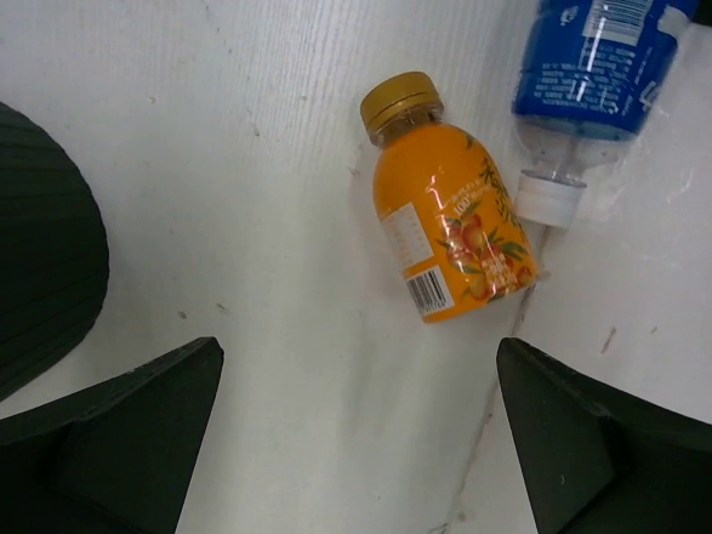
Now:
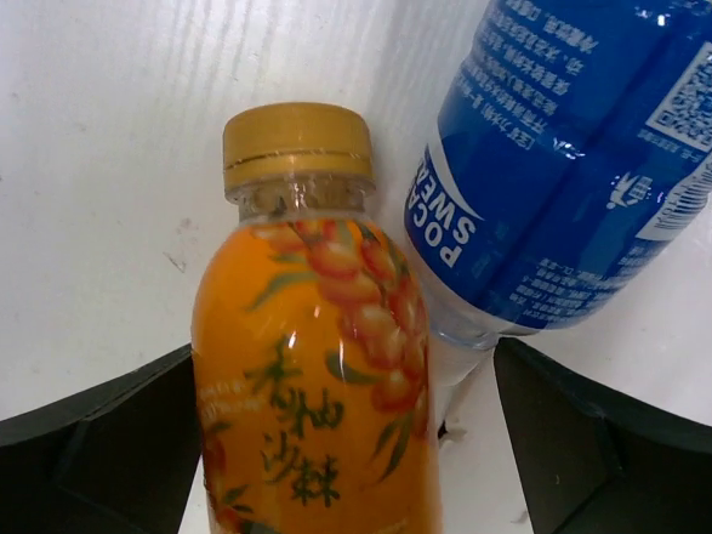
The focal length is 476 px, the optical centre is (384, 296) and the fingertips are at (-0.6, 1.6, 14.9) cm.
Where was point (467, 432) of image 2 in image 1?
[550, 274]
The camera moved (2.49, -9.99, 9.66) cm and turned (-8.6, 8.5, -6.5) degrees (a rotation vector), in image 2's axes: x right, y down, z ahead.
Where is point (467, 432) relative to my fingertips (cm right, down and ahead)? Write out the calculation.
In image 1: (550, 274)
Lens distortion: small
Corrected for the turn = (550, 274) rotated by (8.6, -8.5, 6.5) degrees = (481, 218)
Shift in y = 218 − 432 = -214 px
Pixels from centre = 218 − 296 = -78 px
Depth = (focal length × move down − pixels from centre × move ahead) ÷ shift = (476 × (-9.99) − (-78) × 9.66) ÷ (-214) = (-4755.24 − (-753.48)) ÷ (-214) = -4001.76 ÷ (-214) = 18.7 cm
Right of the camera = (x − centre x) × depth ÷ focal length = (467 − 384) × 18.7 ÷ 476 = 3.3 cm
Down from the camera = (y − centre y) × depth ÷ focal length = (432 − 296) × 18.7 ÷ 476 = 5.3 cm
Offset = (right, down, depth) − fingertips = (3.3, 5.3, 18.7) − (-0.6, 1.6, 14.9) = (3.9, 3.7, 3.8) cm
Would closing now pinch that exact spot? no
